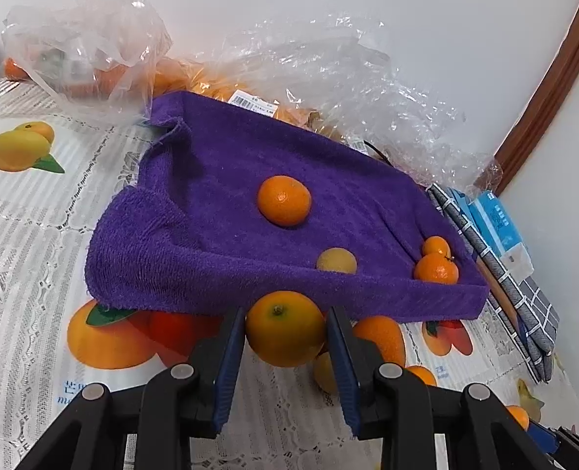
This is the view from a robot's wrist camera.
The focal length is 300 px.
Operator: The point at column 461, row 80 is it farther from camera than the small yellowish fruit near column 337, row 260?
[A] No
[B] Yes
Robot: [B]
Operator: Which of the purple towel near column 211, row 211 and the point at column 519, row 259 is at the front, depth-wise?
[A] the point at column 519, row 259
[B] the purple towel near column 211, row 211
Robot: [B]
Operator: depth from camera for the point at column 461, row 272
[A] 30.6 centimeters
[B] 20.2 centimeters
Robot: [A]
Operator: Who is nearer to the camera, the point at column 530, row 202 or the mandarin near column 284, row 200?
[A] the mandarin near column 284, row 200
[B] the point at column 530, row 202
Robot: [A]
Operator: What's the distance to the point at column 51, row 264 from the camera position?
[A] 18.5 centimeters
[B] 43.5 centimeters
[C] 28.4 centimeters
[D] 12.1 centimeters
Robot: [D]
